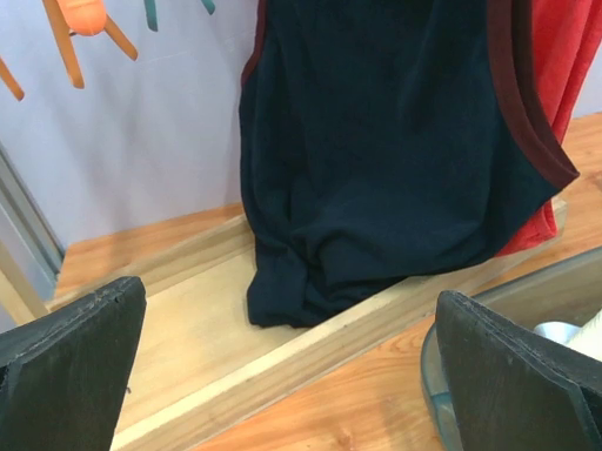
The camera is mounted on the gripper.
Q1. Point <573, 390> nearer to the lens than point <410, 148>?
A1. yes

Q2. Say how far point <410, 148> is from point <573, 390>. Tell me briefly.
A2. My estimate is 17.5 inches.

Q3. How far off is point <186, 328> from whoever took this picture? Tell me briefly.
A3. It's roughly 22.6 inches from the lens.

